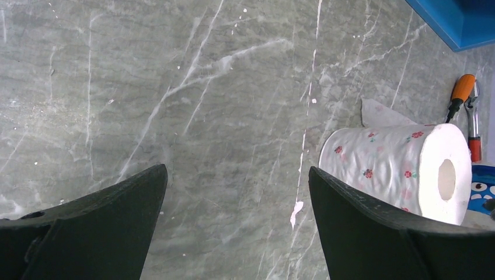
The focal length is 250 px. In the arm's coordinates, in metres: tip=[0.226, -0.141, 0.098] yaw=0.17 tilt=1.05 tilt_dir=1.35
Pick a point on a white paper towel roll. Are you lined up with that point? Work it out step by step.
White paper towel roll: at (404, 163)
Going straight down, the gripper lands at: (185, 164)
Offset right in the image ≈ 0.163 m
Offset up in the image ≈ 0.002 m
Image right, in the arm's axes = (cos(yaw), sin(yaw)) = (cos(0.17), sin(0.17)) = (0.986, 0.169)
Image up, in the arm's axes = (-sin(yaw), cos(yaw)) = (-0.169, 0.986)
Move = offset right × image right + offset up × image up = 0.163 × (0.986, 0.169) + 0.002 × (-0.169, 0.986) = (0.160, 0.030) m
Goal = tip + move = (0.226, -0.141) + (0.160, 0.030) = (0.386, -0.111) m
Length of the move = √(0.160² + 0.030²) = 0.163 m
Lined up (within 0.02 m)? 0.163 ≥ 0.02, so no
